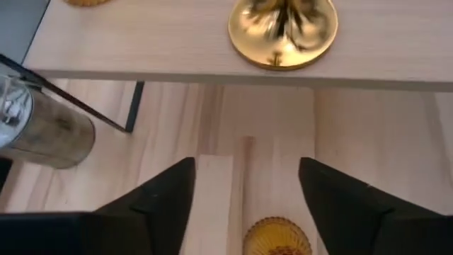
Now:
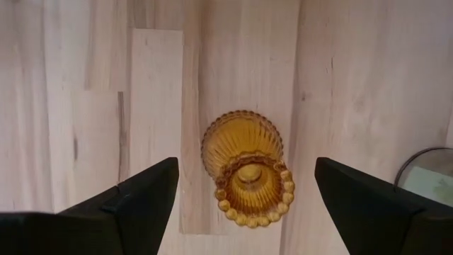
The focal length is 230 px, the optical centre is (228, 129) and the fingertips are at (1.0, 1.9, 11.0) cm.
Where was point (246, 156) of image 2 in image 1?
[281, 249]
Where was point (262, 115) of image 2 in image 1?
[292, 221]
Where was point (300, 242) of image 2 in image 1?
out of view
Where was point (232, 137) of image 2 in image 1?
[269, 238]
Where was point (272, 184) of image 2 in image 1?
out of view
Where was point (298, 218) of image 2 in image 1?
out of view
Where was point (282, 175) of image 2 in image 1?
out of view
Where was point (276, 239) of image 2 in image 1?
out of view
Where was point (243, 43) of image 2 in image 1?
[276, 163]
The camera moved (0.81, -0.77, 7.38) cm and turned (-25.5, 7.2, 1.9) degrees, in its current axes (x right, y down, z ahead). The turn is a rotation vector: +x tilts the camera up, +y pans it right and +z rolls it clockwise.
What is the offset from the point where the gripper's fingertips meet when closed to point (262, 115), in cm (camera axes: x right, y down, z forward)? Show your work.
In image 1: (292, 221)
Lens distortion: small
Corrected for the turn = (292, 221) rotated by (25.5, -7.2, -1.9) degrees = (259, 112)
Parallax in x = 259 - 262 = -3 px, too small to triangulate
Depth by eye ≈ 19.6 cm
Right of the camera = (x - centre x) * depth / focal length = (262 - 228) * 19.6 / 230 = 2.9 cm
Down from the camera = (y - centre y) * depth / focal length = (115 - 129) * 19.6 / 230 = -1.2 cm
From the fingertips = (right, down, depth) - fingertips = (2.9, -1.2, 19.6) - (1.0, 1.9, 11.0) = (1.9, -3.1, 8.6) cm
Between the fingers? no
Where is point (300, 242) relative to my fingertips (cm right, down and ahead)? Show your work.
In image 1: out of view, so can't triangulate
Depth by eye ≈ 21.2 cm
Right of the camera = (x - centre x) * depth / focal length = (300 - 228) * 21.2 / 230 = 6.6 cm
Down from the camera = (y - centre y) * depth / focal length = (242 - 129) * 21.2 / 230 = 10.4 cm
From the fingertips = (right, down, depth) - fingertips = (6.6, 10.4, 21.2) - (1.0, 1.9, 11.0) = (5.6, 8.5, 10.2) cm
Between the fingers? no
